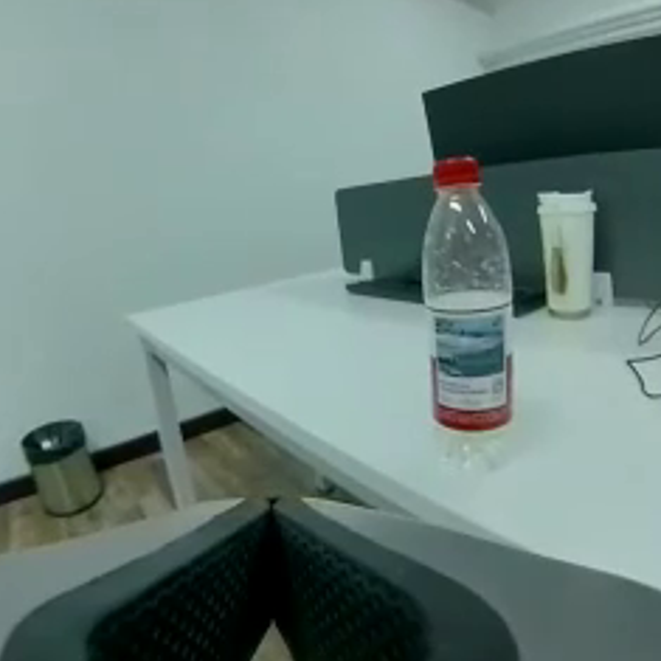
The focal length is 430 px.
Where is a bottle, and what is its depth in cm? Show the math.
Location: (465, 240)
Endpoints: (426, 300), (510, 300)
Apparent span = 510 − 426 = 84 px
Real span ≈ 5.7 cm
Distance = focal length × real span / apparent span = 430 × 5.7 / 84 = 29.2 cm
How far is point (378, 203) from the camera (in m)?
1.026
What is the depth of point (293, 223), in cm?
205.2
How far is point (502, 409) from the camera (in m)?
0.279
